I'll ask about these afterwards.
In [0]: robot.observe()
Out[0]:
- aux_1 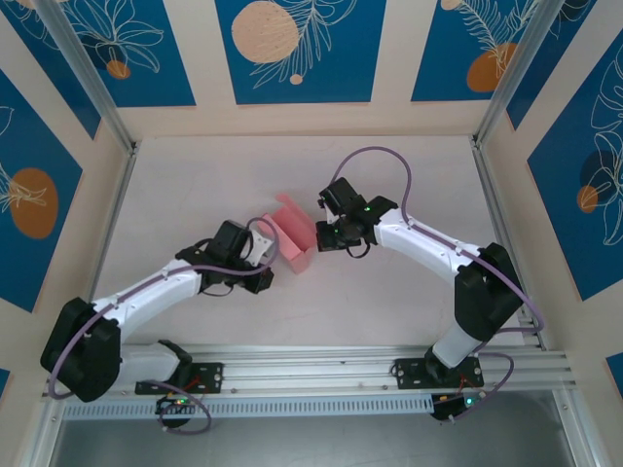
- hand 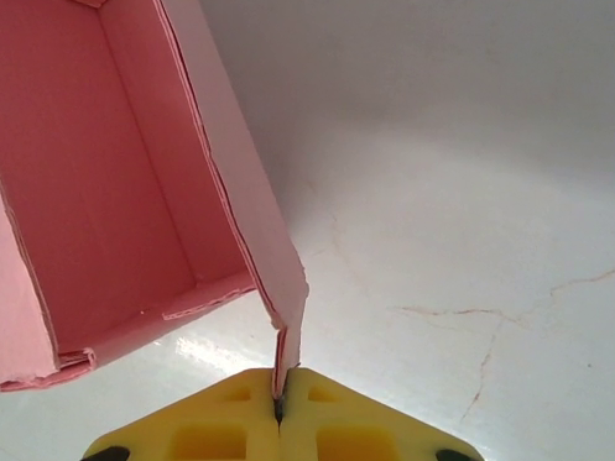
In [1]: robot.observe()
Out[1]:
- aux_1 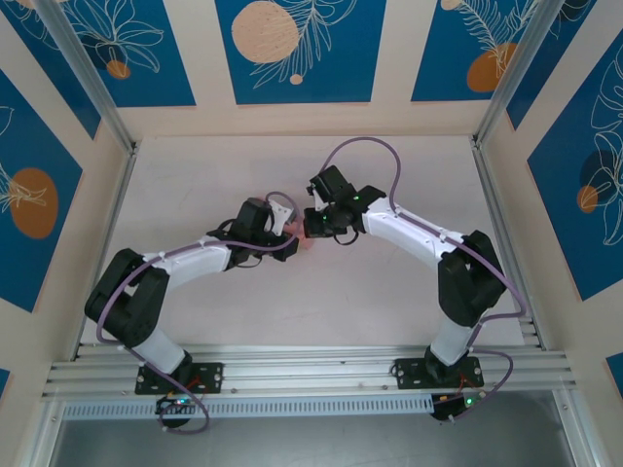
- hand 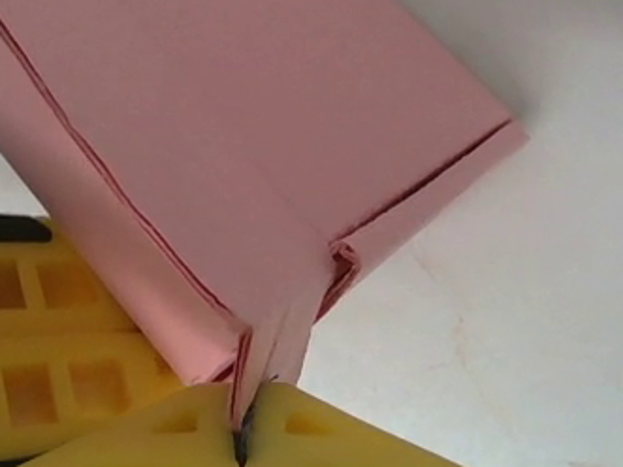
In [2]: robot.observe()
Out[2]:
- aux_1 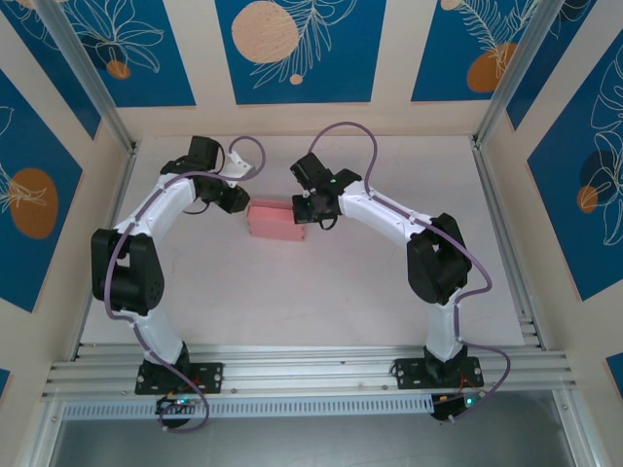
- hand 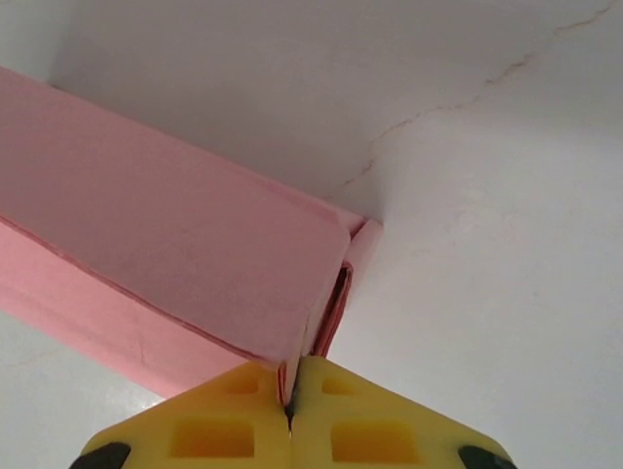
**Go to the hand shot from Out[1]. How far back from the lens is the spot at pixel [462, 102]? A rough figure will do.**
184 mm.

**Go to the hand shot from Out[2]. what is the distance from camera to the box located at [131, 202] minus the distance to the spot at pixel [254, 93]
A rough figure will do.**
-108 mm.

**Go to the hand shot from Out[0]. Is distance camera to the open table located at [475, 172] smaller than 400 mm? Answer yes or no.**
Yes.

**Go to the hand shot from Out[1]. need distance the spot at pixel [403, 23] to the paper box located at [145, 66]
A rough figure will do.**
102 mm.

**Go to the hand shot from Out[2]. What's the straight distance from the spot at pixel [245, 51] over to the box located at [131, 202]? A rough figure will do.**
126 mm.

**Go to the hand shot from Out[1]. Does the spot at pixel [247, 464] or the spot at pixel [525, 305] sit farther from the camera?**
The spot at pixel [525, 305].

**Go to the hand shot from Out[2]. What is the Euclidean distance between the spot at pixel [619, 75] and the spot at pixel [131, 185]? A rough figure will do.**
167 mm.

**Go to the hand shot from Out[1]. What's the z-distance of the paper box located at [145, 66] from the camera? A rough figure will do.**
112 mm.

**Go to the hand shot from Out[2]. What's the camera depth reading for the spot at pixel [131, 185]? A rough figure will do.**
96 mm.

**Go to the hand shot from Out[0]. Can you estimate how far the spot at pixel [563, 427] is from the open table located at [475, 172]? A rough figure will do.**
101 mm.

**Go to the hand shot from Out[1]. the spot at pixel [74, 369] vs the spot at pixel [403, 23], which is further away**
The spot at pixel [403, 23].

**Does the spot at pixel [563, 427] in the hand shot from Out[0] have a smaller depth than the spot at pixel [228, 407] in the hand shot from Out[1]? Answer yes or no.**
No.

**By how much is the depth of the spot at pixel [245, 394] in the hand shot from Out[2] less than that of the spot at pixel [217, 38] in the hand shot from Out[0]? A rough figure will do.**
128 mm.

